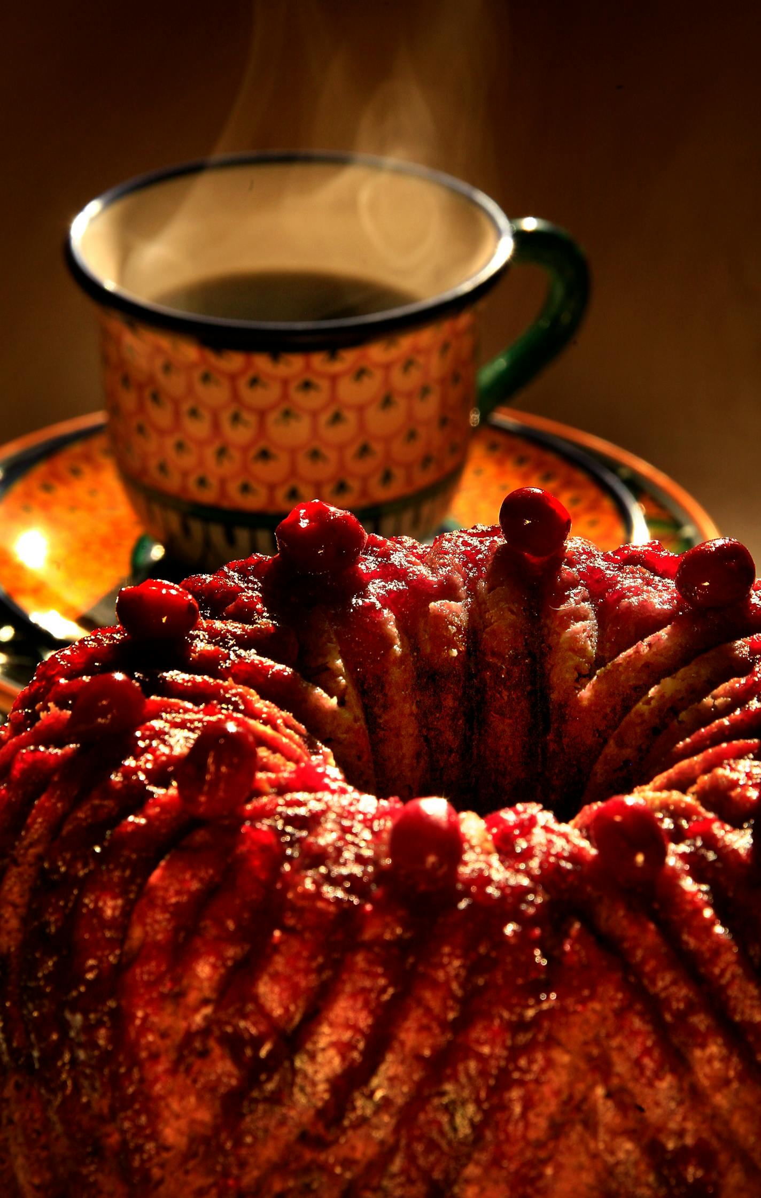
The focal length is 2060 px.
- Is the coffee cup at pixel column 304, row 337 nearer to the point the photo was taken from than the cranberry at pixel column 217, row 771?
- No.
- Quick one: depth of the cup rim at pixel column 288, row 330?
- 40.6cm.
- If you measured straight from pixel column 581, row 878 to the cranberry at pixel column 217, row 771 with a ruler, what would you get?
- 5.0cm.
